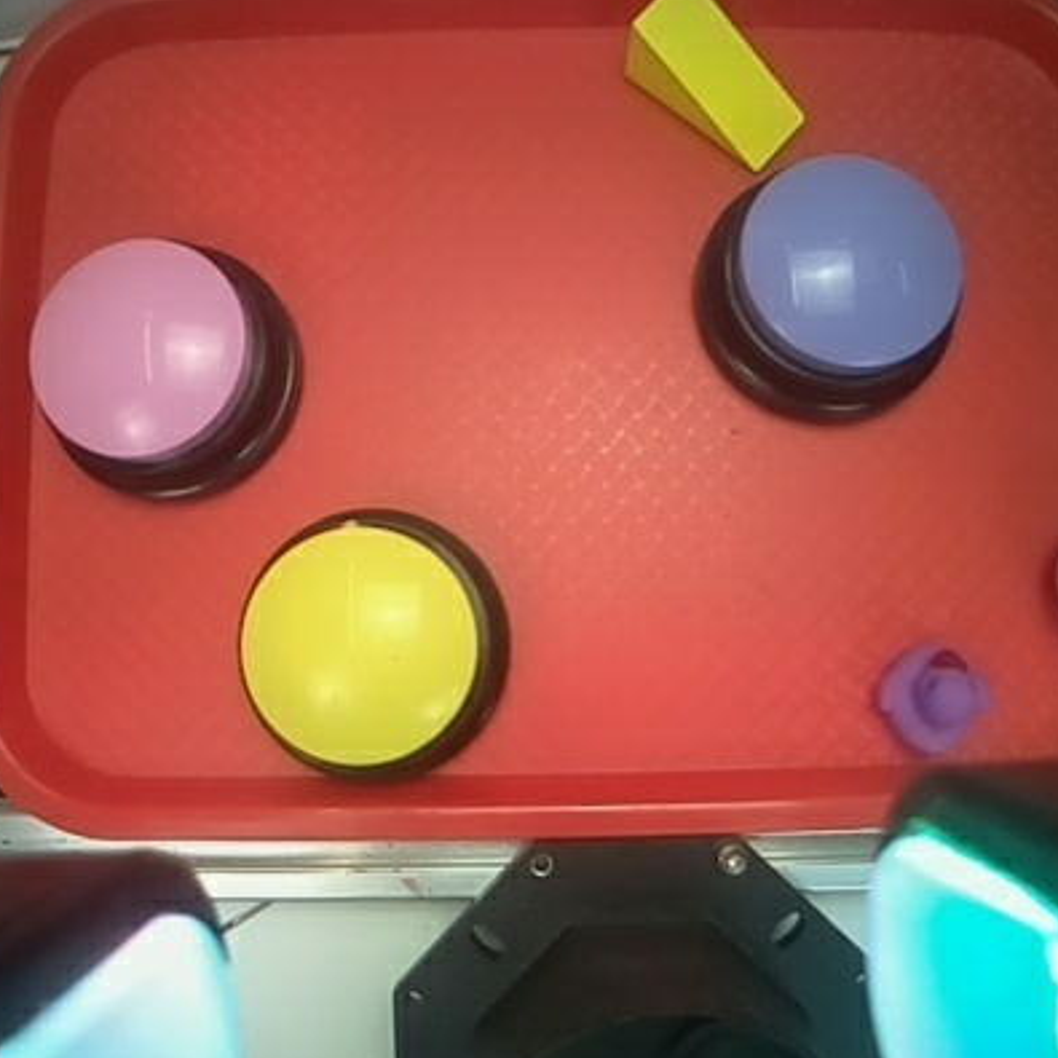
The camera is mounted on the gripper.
breadth of the blue-purple button at (x=831, y=271) ... 2.9 in.
object length the yellow wedge at (x=713, y=65) ... 2.6 in.
depth at the red tray at (x=550, y=95) ... 12.2 in.
estimated width of the yellow wedge at (x=713, y=65) ... 1.4 in.
the pink button at (x=148, y=352) ↔ the small purple duck at (x=933, y=695) distance ... 10.5 in.
